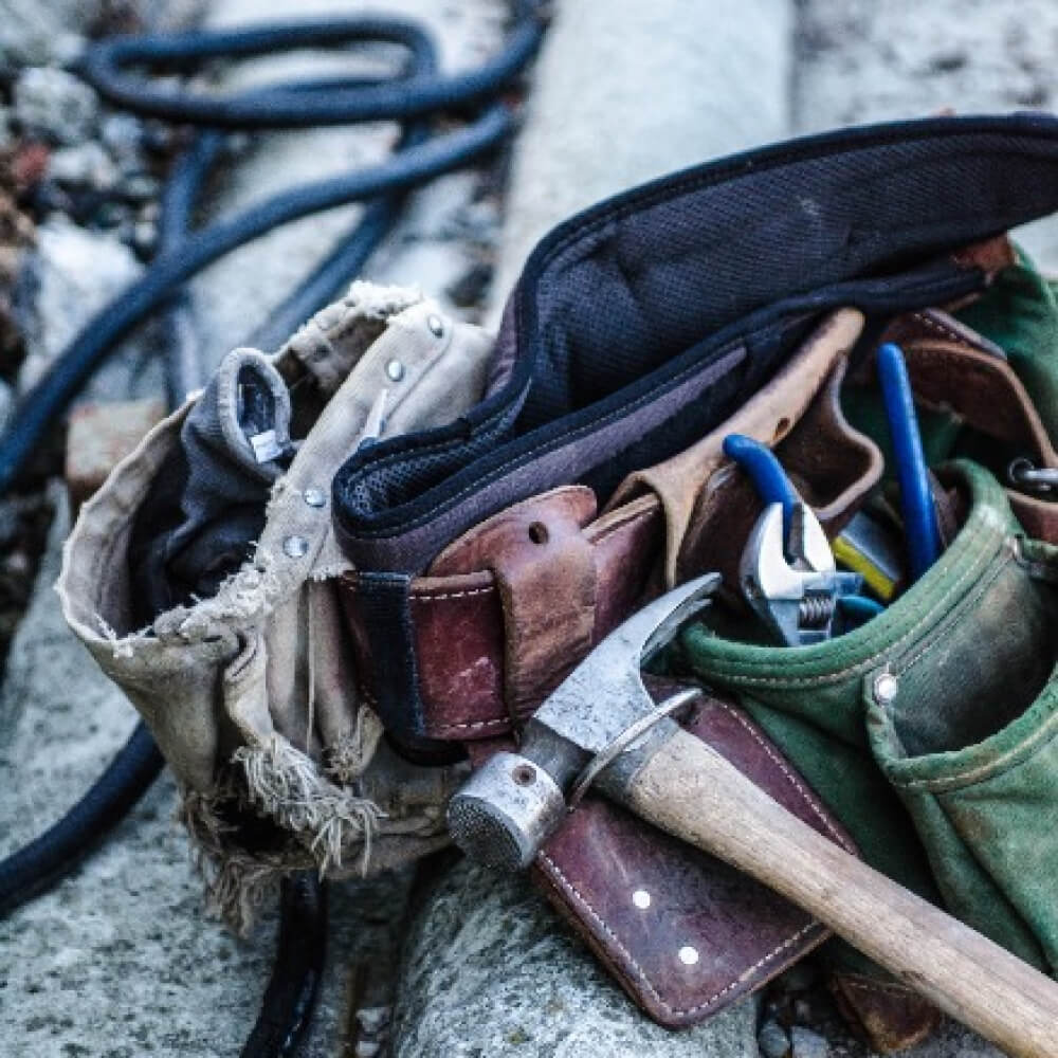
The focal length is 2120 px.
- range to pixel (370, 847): 83.4 centimetres.
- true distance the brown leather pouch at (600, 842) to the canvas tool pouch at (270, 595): 15.2 centimetres.
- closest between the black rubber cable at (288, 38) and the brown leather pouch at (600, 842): The brown leather pouch.
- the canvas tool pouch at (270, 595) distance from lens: 76.7 centimetres.
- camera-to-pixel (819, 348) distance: 89.3 centimetres.
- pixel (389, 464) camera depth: 78.7 centimetres.
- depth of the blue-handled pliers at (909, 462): 87.4 centimetres.
